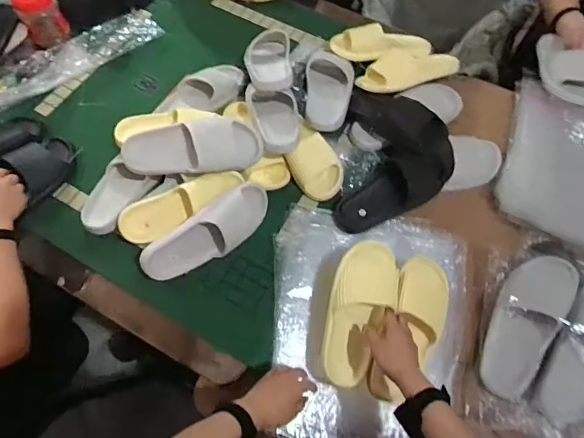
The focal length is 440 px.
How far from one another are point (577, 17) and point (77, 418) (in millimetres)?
1611

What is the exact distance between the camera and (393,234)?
2.849 feet

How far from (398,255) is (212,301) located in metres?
0.374

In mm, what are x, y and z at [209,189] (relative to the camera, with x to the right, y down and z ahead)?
(-153, -54, 817)

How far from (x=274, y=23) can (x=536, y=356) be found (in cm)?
92.6

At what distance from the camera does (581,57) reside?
92.9 centimetres

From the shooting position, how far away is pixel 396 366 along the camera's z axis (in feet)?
2.081

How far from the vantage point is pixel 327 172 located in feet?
2.886

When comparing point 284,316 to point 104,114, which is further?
point 104,114

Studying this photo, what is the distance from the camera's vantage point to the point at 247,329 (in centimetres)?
82.1

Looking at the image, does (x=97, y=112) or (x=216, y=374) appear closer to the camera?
(x=216, y=374)

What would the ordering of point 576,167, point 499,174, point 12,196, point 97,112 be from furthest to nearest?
point 576,167, point 97,112, point 499,174, point 12,196

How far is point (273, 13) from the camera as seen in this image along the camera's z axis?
3.769ft

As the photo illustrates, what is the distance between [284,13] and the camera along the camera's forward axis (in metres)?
1.143

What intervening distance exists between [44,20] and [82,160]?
34.5cm

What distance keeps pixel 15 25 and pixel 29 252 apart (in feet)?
1.752

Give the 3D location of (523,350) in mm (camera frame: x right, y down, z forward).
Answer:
(393, 223, 749)

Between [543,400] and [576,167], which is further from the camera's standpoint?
[576,167]

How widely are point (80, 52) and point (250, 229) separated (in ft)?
2.019

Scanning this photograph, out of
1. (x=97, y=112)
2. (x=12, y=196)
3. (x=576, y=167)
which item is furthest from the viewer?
(x=576, y=167)

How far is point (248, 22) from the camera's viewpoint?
113.2cm

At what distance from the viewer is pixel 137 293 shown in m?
0.870

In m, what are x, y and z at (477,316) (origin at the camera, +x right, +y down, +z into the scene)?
(0.337, 0.177, 0.802)
